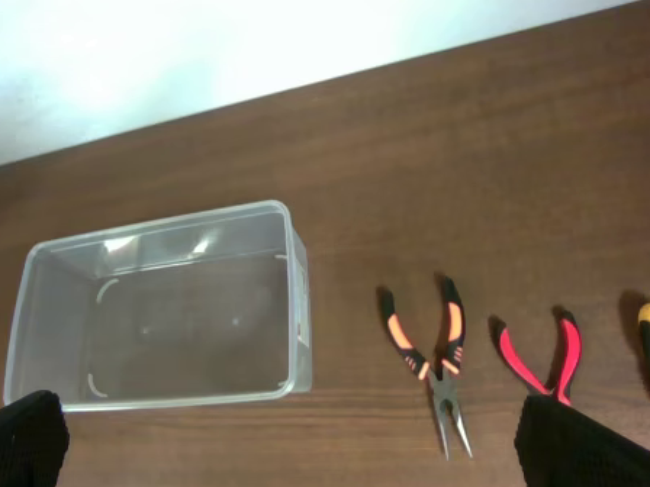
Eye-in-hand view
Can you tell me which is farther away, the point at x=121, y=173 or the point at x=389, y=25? the point at x=121, y=173
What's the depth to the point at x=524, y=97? 54.2 cm
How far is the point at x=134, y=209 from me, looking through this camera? 62.4 cm
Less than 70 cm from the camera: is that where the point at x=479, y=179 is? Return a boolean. true
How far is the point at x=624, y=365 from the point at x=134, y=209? 57.7 cm
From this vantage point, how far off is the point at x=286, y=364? 49.8 cm
